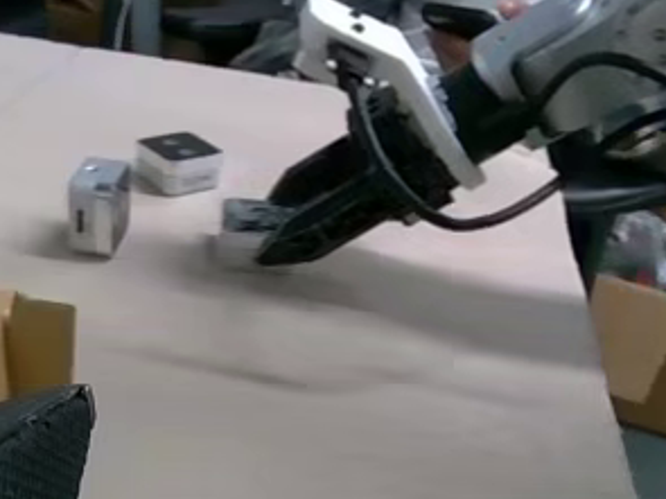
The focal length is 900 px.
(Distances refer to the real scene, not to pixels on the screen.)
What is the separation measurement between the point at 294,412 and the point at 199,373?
45 mm

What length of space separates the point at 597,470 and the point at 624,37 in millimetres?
183

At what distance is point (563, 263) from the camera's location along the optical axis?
522 mm

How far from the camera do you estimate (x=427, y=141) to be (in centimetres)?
42.0

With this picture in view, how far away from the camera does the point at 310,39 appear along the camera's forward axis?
0.40 meters

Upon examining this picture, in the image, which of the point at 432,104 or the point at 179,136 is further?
the point at 179,136

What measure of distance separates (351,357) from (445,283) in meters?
0.10

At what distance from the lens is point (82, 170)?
44.3 cm

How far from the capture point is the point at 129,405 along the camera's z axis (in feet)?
1.14

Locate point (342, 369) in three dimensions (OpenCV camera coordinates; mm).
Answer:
(4, 53, 390)

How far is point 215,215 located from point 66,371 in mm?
198

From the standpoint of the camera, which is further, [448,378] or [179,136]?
[179,136]

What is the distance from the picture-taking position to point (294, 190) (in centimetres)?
46.5

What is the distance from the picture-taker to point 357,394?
37.5cm

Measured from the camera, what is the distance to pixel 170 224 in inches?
19.31

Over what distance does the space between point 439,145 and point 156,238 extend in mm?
158

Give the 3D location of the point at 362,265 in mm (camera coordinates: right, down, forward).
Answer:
(15, 9, 481)

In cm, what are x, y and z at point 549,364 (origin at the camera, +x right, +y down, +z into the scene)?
(10.1, 5.5, 42.0)

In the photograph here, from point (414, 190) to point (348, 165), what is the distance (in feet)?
0.13

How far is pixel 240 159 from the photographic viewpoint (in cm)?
58.8

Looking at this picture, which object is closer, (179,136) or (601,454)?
(601,454)
